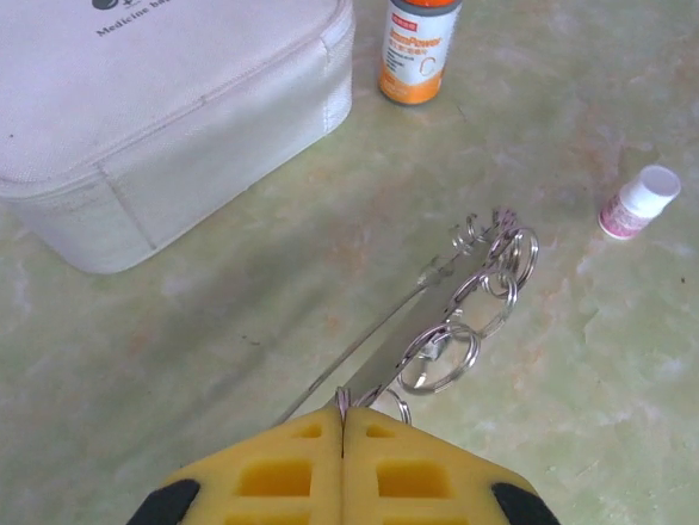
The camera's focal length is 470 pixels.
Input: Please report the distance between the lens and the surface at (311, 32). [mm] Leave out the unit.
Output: 292
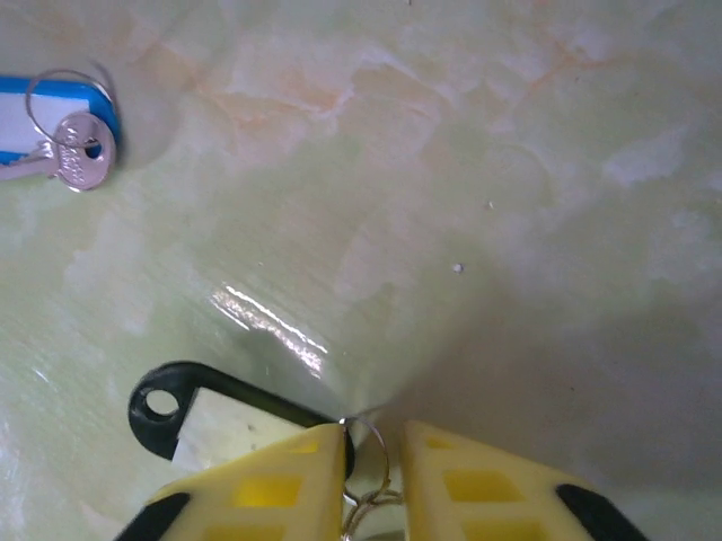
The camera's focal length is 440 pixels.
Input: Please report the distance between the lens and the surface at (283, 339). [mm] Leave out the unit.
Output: 100
